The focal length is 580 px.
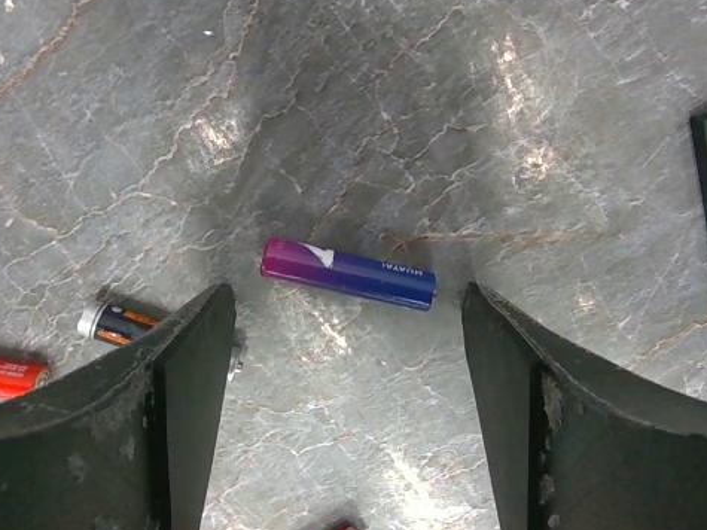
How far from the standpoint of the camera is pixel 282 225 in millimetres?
146

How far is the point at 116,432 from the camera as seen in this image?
7.9cm

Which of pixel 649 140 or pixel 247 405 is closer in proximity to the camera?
pixel 649 140

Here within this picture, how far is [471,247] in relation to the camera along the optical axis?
0.147 meters

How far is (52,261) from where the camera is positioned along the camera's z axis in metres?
0.153

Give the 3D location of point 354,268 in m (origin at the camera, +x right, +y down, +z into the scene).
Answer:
(0.000, 0.001, 0.144)

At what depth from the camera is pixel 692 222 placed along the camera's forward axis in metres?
0.142

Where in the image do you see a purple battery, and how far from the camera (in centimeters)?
[347,274], 14.4 centimeters

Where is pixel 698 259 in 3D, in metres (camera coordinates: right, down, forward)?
(0.087, -0.001, 0.146)

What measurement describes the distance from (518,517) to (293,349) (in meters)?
0.074

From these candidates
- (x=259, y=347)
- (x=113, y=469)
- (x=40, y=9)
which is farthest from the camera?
(x=259, y=347)

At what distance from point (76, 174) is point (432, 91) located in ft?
0.293

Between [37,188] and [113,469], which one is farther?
[37,188]

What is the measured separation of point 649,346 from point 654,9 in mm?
86

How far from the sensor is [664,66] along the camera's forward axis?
0.418 ft

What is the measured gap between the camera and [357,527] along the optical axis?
0.613 ft

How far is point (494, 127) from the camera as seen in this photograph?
0.134 meters

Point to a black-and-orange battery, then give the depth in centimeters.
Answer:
[119,319], 15.2 centimeters
